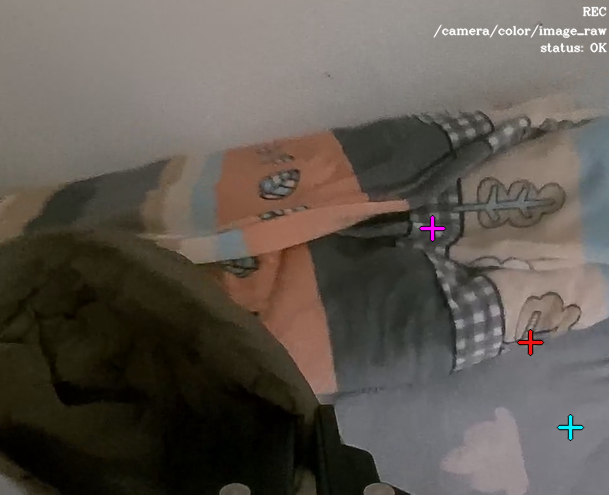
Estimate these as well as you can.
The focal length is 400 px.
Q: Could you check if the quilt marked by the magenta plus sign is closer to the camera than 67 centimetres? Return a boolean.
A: True
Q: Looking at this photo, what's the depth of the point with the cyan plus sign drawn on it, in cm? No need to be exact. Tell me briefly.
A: Roughly 31 centimetres from the viewpoint.
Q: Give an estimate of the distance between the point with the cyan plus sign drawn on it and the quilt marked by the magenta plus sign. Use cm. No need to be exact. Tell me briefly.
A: Approximately 27 centimetres.
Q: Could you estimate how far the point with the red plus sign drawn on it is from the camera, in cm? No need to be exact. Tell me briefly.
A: About 37 centimetres from the camera.
